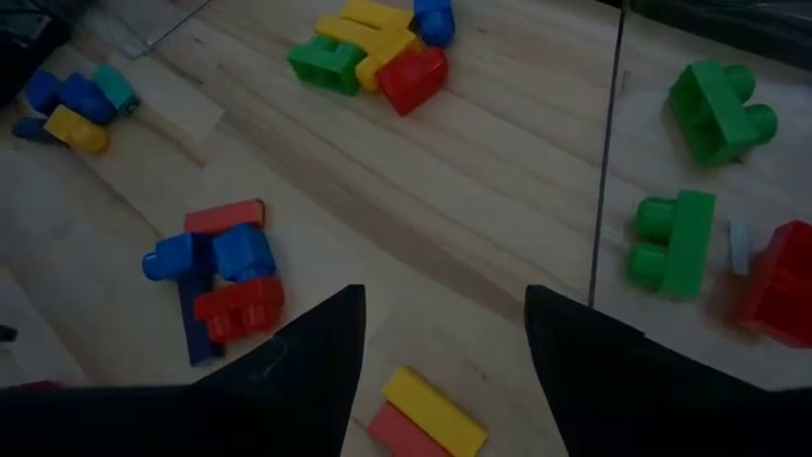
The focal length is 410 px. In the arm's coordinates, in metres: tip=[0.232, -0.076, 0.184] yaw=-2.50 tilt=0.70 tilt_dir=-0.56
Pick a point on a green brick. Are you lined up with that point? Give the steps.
Green brick: pixel (726, 127)
Where the gripper would land if lowered straight down: (507, 334)
Gap right in the image ≈ 0.147 m
Gap up in the image ≈ 0.125 m
Image right, in the arm's axes = (cos(yaw), sin(yaw)) = (cos(-2.50), sin(-2.50)) = (-0.801, -0.598)
Image up, in the arm's axes = (-sin(yaw), cos(yaw)) = (0.598, -0.801)
Move = gap right × image right + gap up × image up = 0.147 × (-0.801, -0.598) + 0.125 × (0.598, -0.801) = (-0.043, -0.188) m
Target = tip + move = (0.232, -0.076) + (-0.043, -0.188) = (0.189, -0.264) m
Distance to move = √((-0.043)² + (-0.188)²) = 0.193 m
Lined up (within 0.02 m)? 0.193 ≥ 0.02, so no
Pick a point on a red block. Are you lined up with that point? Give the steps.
Red block: pixel (412, 75)
Where the gripper would land if lowered straight down: (507, 334)
Gap right in the image ≈ -0.060 m
Gap up in the image ≈ 0.205 m
Image right, in the arm's axes = (cos(yaw), sin(yaw)) = (cos(-2.50), sin(-2.50)) = (-0.801, -0.598)
Image up, in the arm's axes = (-sin(yaw), cos(yaw)) = (0.598, -0.801)
Move = gap right × image right + gap up × image up = -0.060 × (-0.801, -0.598) + 0.205 × (0.598, -0.801) = (0.171, -0.128) m
Target = tip + move = (0.232, -0.076) + (0.171, -0.128) = (0.403, -0.204) m
Distance to move = √(0.171² + (-0.128)²) = 0.214 m
Lined up (within 0.02 m)? 0.214 ≥ 0.02, so no
